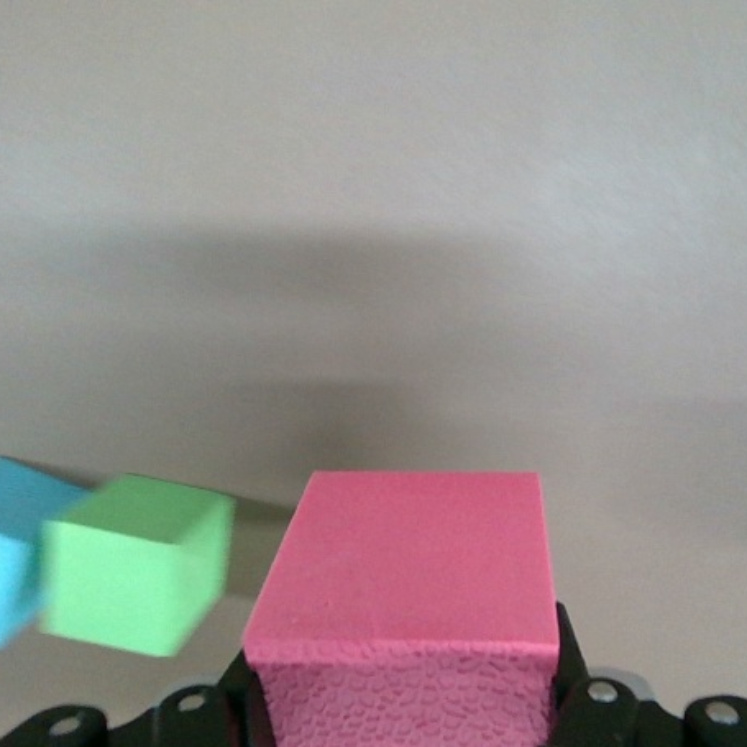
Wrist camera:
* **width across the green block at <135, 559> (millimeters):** 91
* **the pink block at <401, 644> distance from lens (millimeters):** 114
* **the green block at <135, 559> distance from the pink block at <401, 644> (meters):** 0.223
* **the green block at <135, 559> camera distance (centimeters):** 28.8
